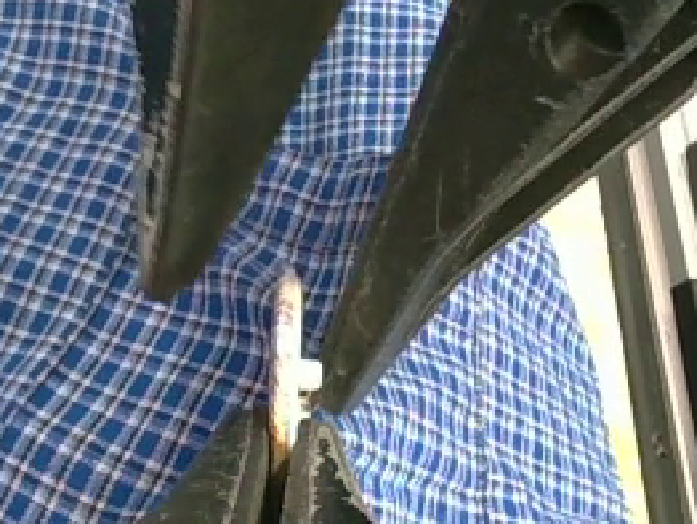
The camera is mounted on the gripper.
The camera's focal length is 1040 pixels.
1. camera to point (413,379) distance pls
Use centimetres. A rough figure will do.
23
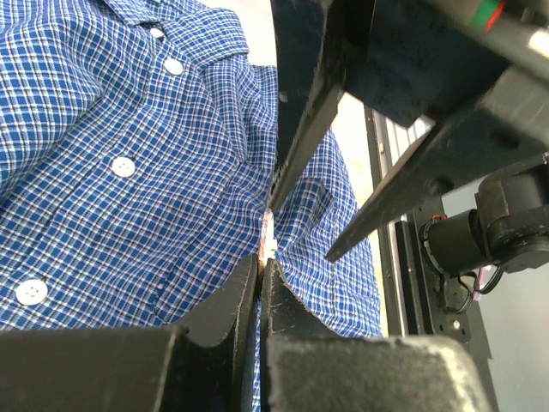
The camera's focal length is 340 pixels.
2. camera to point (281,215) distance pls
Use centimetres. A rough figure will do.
23
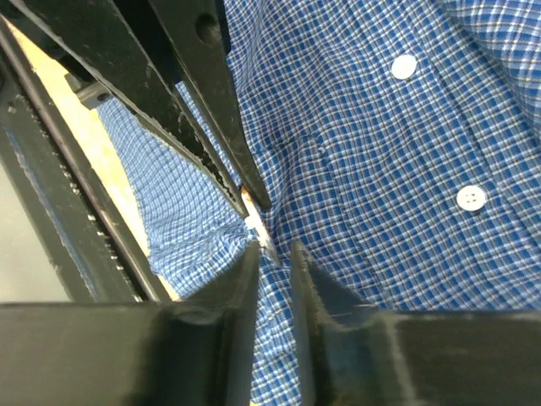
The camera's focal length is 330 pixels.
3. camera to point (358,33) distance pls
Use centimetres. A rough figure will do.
21
